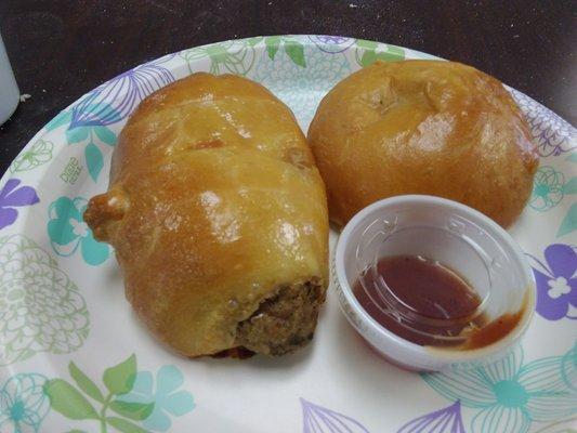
Question: how far away is the plastic sauce cup at pixel x=444, y=247 from the camera in this shot
Report lengths in m. Roughly is fine. Reply in plain English.
Answer: Close to 0.30 m.

Question: Does a 0.14 m opening suffice to grasp the baked pastry at pixel x=217, y=219 across its width? Reply YES or NO.
Answer: YES

Question: What's the grasp width for the plastic sauce cup at pixel x=444, y=247 in m? Roughly is fine. Reply in plain English.
Answer: That'd be about 0.07 m.

Question: How far from the plastic sauce cup at pixel x=444, y=247 is the baked pastry at pixel x=217, y=219 in m? Roughly is fine. Reply in plain English.
Answer: ~0.08 m

